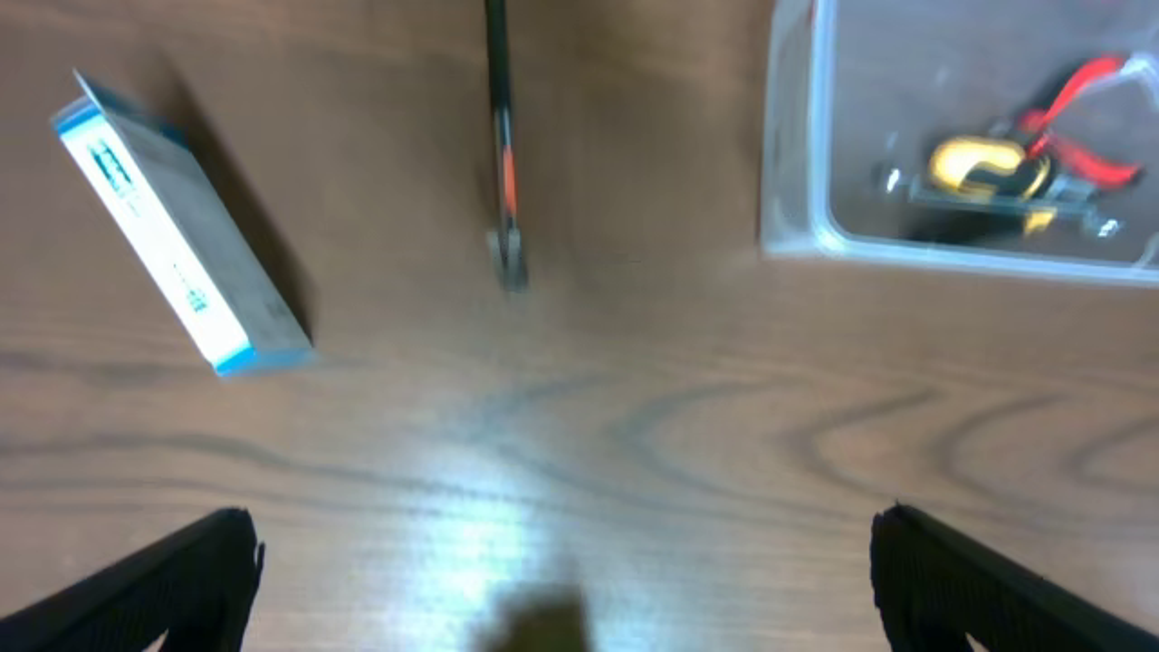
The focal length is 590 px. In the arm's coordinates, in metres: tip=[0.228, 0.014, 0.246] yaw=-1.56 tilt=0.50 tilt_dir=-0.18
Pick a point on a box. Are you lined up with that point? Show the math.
Box: pixel (127, 147)
Spot straight below the gripper: (534, 398)
Error right in the image ≈ -0.189 m
Error up in the image ≈ 0.118 m
Image right, in the arm's axes = (cos(yaw), sin(yaw)) = (cos(-1.56), sin(-1.56)) = (0.011, -1.000)
Image up, in the arm's axes = (-sin(yaw), cos(yaw)) = (1.000, 0.011)
Move = error right × image right + error up × image up = -0.189 × (0.011, -1.000) + 0.118 × (1.000, 0.011) = (0.116, 0.190) m
Goal = tip + move = (0.228, 0.014) + (0.116, 0.190) = (0.344, 0.204) m
Length of the move = √(0.116² + 0.190²) = 0.223 m
Lined up (within 0.02 m)? 0.223 ≥ 0.02, so no
